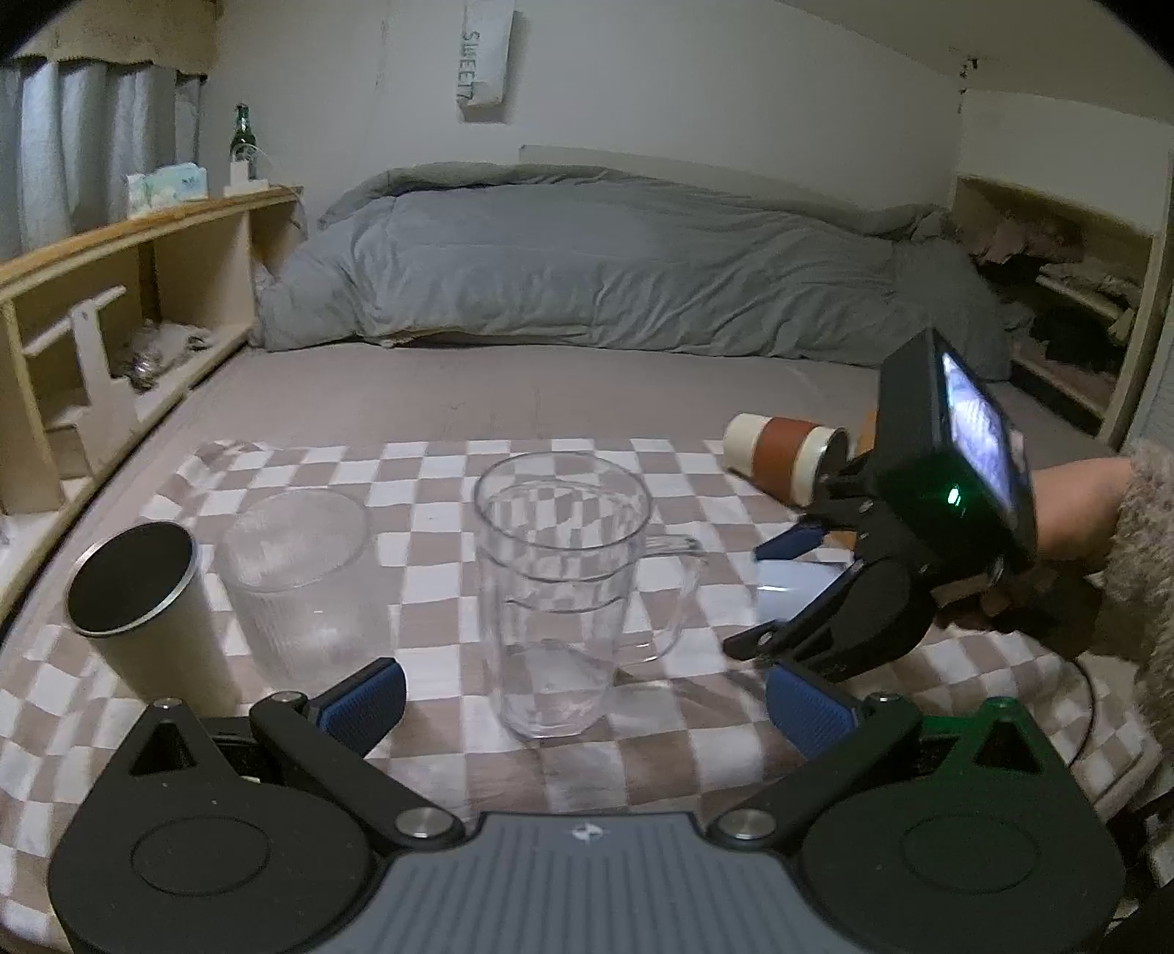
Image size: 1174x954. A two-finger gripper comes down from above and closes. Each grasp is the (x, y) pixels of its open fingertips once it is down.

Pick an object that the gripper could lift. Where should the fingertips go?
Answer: [[460, 556], [655, 569]]

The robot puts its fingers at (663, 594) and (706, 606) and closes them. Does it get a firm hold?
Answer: Yes

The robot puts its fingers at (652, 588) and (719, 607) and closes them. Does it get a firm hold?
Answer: Yes

